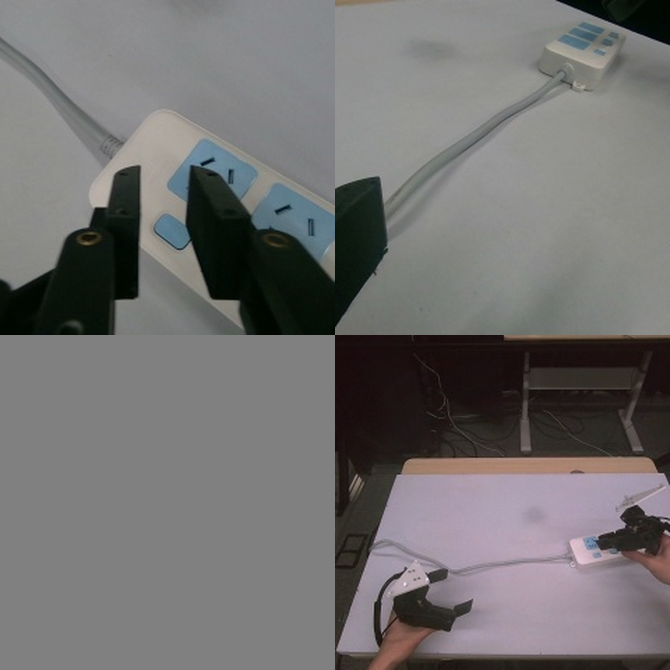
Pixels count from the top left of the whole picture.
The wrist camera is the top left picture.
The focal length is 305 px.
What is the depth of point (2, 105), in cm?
23.1
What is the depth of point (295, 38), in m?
0.204
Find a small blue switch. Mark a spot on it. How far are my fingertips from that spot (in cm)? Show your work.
Where the fingertips would meet: at (157, 185), depth ≈ 11.2 cm
Small blue switch: at (172, 231), depth ≈ 14.7 cm
Forward = object depth − fingertip depth = 14.7 − 11.2 = 3.5 cm
Right of the fingertips ≈ 1.0 cm
Down from the fingertips ≈ 2.4 cm
Straight-line distance = √(forward² + right² + down²) = √(3.5² + 1.0² + 2.4²) = 4.4 cm
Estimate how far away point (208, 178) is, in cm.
9.9
